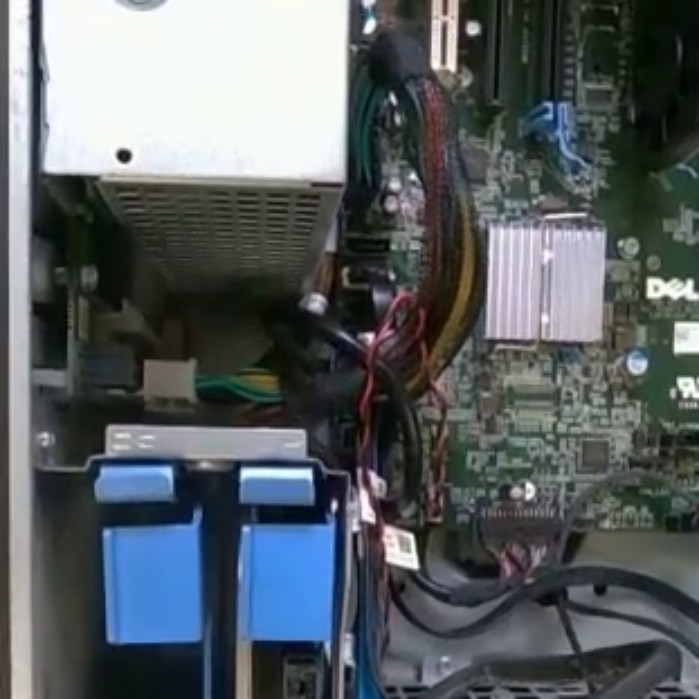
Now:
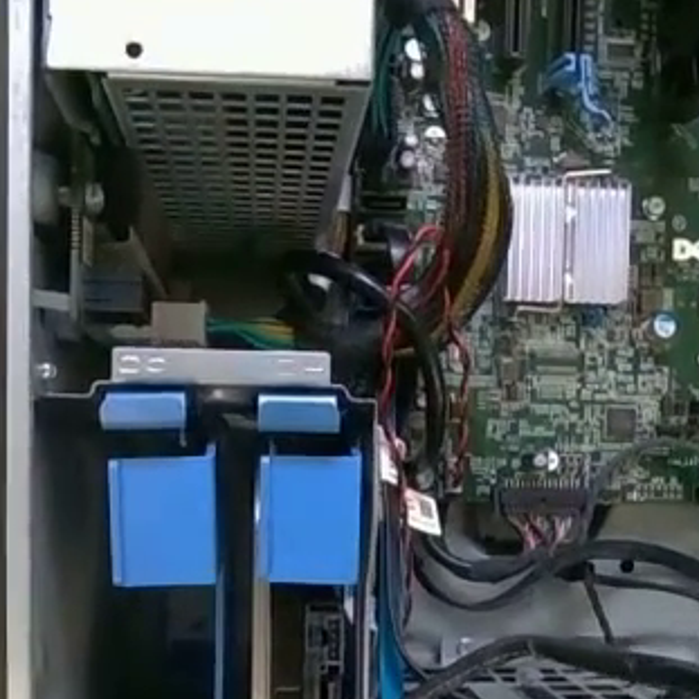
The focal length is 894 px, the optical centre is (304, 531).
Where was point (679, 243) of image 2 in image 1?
[653, 282]
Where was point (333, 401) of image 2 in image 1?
[309, 474]
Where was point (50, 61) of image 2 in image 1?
[47, 168]
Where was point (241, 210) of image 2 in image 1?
[229, 267]
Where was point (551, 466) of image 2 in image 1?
[528, 496]
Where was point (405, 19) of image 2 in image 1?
[386, 81]
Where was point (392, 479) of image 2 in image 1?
[371, 519]
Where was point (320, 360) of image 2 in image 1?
[297, 436]
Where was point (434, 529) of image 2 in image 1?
[412, 563]
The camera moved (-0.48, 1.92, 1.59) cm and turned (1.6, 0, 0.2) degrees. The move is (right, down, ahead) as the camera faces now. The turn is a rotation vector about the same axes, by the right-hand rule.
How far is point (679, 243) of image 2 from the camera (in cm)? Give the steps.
Match in image 1: (653, 282)
Lens distortion: small
Without the rotation = (653, 282) rotated by (-1.6, 0, -0.2) degrees = (650, 307)
Parallax in y = 307 - 243 = 64 px
Pixels from centre = 307 - 531 = -224 px
Depth = (focal length × move down - pixels from centre × move ahead) / parallax = (894 × 1.92 - (-224) × 1.59) / 64 = (1716.48 - (-356.16)) / 64 = 2072.64 / 64 = 32.4 cm
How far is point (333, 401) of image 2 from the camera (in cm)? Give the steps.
Match in image 1: (309, 474)
Lens distortion: small
Without the rotation = (309, 474) rotated by (-1.6, 0, -0.2) degrees = (309, 499)
Parallax in y = 499 - 401 = 98 px
Pixels from centre = 499 - 531 = -32 px
Depth = (focal length × move down - pixels from centre × move ahead) / parallax = (894 × 1.92 - (-32) × 1.59) / 98 = (1716.48 - (-50.88)) / 98 = 1767.36 / 98 = 18.0 cm
